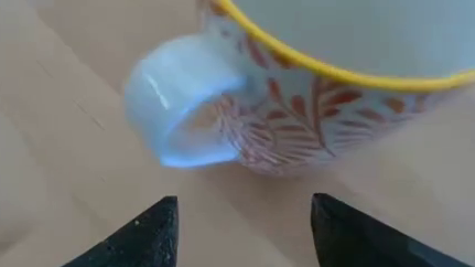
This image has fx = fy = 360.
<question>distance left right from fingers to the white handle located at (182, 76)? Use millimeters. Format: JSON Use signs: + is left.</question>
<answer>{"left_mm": 17}</answer>
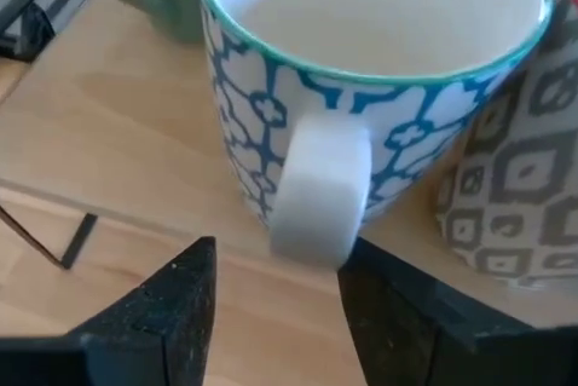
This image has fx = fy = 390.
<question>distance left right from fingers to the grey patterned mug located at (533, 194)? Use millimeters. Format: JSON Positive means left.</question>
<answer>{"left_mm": -74}</answer>
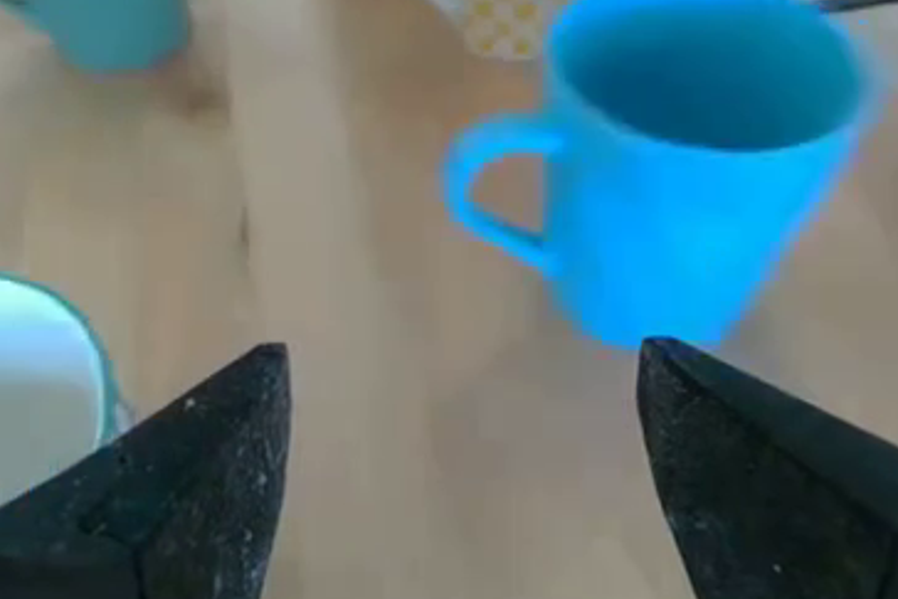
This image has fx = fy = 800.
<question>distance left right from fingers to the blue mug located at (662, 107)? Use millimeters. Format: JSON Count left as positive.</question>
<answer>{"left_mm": -85}</answer>
